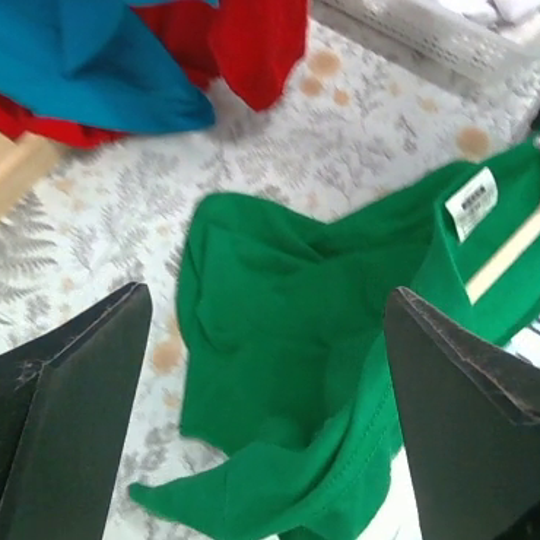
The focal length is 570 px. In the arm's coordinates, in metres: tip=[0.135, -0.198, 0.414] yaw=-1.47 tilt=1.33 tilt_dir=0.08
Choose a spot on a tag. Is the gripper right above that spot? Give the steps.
Tag: at (469, 206)
Going straight down, the gripper lands at: (223, 436)
Offset right in the image ≈ 0.111 m
Offset up in the image ≈ 0.081 m
Image right, in the arm's axes = (cos(yaw), sin(yaw)) = (cos(-1.47), sin(-1.47)) = (0.101, -0.995)
Image up, in the arm's axes = (-sin(yaw), cos(yaw)) = (0.995, 0.101)
Move = offset right · image right + offset up · image up = 0.111 · (0.101, -0.995) + 0.081 · (0.995, 0.101) = (0.092, -0.102) m
Goal = tip + move = (0.135, -0.198) + (0.092, -0.102) = (0.227, -0.300) m
Distance to move = √(0.092² + (-0.102)²) = 0.137 m
Lined up (within 0.02 m)? 0.137 ≥ 0.02, so no
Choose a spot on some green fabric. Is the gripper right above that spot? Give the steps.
Green fabric: at (285, 289)
Going straight down, the gripper lands at: (223, 436)
Offset right in the image ≈ 0.054 m
Offset up in the image ≈ 0.136 m
Image right, in the arm's axes = (cos(yaw), sin(yaw)) = (cos(-1.47), sin(-1.47)) = (0.101, -0.995)
Image up, in the arm's axes = (-sin(yaw), cos(yaw)) = (0.995, 0.101)
Move = offset right · image right + offset up · image up = 0.054 · (0.101, -0.995) + 0.136 · (0.995, 0.101) = (0.141, -0.040) m
Goal = tip + move = (0.135, -0.198) + (0.141, -0.040) = (0.276, -0.238) m
Distance to move = √(0.141² + (-0.040)²) = 0.147 m
Lined up (within 0.02 m)? 0.147 ≥ 0.02, so no
